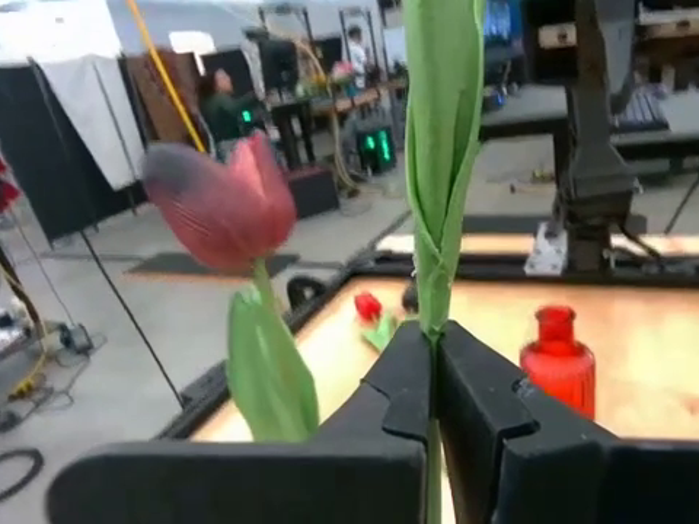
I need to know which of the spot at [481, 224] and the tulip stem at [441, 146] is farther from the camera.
the spot at [481, 224]
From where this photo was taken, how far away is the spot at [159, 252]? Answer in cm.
~419.6 centimetres
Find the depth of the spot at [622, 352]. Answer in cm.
~47.9 centimetres
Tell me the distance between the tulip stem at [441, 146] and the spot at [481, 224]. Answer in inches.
~124.1 inches
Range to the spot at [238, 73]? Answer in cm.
~473.4 centimetres
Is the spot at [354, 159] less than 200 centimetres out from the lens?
no
